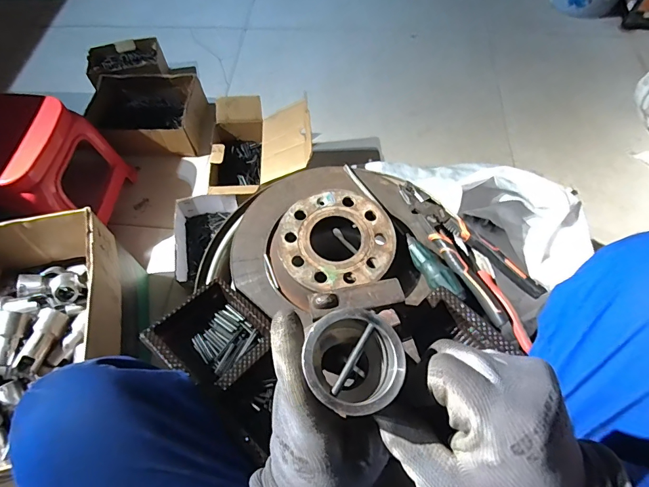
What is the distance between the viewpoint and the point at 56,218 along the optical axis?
62.0 cm

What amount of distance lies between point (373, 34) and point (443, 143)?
465 millimetres

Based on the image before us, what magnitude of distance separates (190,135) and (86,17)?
0.730 meters

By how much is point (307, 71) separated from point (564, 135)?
704mm

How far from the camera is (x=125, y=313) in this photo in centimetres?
66.7

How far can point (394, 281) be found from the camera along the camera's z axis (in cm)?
43.1

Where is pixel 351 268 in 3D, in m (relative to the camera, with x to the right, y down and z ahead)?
(0.031, 0.029, 0.473)

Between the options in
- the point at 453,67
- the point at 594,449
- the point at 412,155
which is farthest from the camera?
the point at 453,67

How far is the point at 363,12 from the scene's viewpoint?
4.357ft

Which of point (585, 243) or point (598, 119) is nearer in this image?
point (585, 243)

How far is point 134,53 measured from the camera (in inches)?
40.68

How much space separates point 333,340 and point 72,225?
59.8 centimetres

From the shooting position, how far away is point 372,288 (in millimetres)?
426

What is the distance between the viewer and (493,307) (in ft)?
1.554

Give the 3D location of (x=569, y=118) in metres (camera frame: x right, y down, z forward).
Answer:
(0.651, -0.335, 1.109)

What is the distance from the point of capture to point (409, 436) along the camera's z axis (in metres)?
0.207

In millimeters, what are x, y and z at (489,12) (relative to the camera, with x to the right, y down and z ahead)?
(522, -735, 1297)

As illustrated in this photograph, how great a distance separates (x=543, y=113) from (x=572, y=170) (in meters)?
0.197

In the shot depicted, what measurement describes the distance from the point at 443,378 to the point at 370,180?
1.342 ft

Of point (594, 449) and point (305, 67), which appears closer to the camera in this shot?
point (594, 449)

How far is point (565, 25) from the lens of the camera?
129.8 cm

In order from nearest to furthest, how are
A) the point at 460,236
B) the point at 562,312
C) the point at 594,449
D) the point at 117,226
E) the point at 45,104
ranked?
the point at 594,449
the point at 562,312
the point at 460,236
the point at 45,104
the point at 117,226
